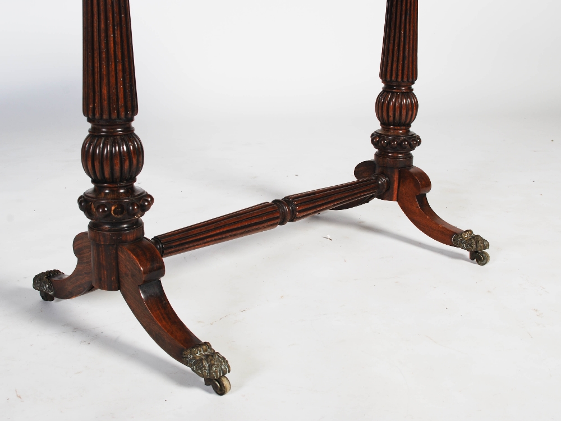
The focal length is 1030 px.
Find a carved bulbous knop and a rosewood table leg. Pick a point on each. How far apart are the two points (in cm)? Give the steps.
Carved bulbous knop: pixel (112, 158), depth ≈ 177.6 cm
Rosewood table leg: pixel (164, 316), depth ≈ 180.8 cm
Offset across the image ≈ 29.0 cm
Depth offset = 180.8 - 177.6 = 3.2 cm
Straight-line distance = sqrt(offset across the image^2 + depth offset^2) = sqrt(29.0^2 + 3.2^2) = 29.2 cm
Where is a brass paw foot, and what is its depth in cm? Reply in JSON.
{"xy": [208, 366], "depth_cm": 170.6}
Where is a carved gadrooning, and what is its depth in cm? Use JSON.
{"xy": [115, 206], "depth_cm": 179.8}
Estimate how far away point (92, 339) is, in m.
1.894
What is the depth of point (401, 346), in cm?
187.0
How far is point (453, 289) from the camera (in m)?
2.123
